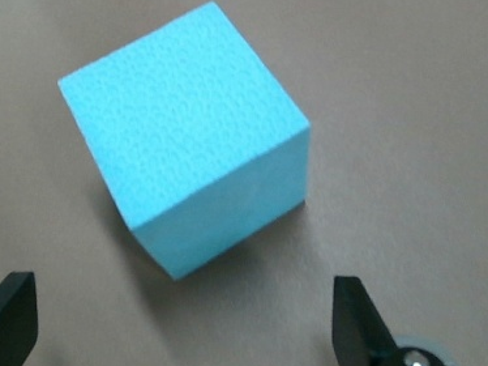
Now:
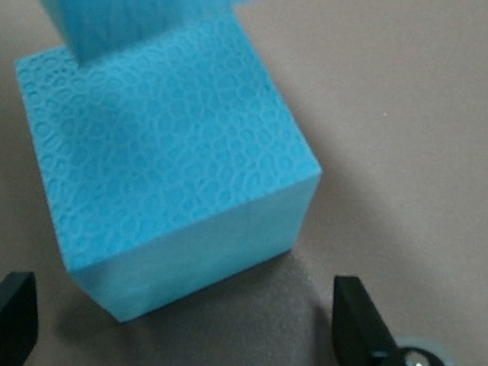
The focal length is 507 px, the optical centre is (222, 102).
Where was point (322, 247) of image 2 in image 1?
[331, 194]
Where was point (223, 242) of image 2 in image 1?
[245, 195]
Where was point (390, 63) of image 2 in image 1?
[367, 31]
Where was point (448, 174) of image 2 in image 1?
[429, 117]
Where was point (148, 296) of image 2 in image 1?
[193, 251]
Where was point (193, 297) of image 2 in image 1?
[231, 251]
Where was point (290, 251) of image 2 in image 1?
[304, 202]
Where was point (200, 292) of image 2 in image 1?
[235, 246]
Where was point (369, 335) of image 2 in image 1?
on the gripper
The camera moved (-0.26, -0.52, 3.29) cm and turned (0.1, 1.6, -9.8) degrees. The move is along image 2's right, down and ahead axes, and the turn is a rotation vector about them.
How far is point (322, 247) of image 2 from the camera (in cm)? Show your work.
In image 1: (331, 194)
Lens distortion: small
Corrected for the turn = (331, 194) rotated by (-0.1, -1.6, 9.8) degrees = (299, 210)
Shift in y = 210 - 247 = -37 px
Pixels from centre = 210 - 102 = 108 px
Depth = (focal length * move down - pixels from centre * move ahead) / shift = (507 * (-0.52) - 108 * 3.29) / (-37) = (-263.64 - 355.32) / (-37) = -618.96 / (-37) = 16.7 cm
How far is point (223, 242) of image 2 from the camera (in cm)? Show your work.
In image 1: (245, 195)
Lens distortion: small
Corrected for the turn = (245, 195) rotated by (-0.1, -1.6, 9.8) degrees = (215, 197)
Shift in y = 197 - 242 = -45 px
Pixels from centre = 197 - 102 = 95 px
Depth = (focal length * move down - pixels from centre * move ahead) / shift = (507 * (-0.52) - 95 * 3.29) / (-45) = (-263.64 - 312.55) / (-45) = -576.19 / (-45) = 12.8 cm
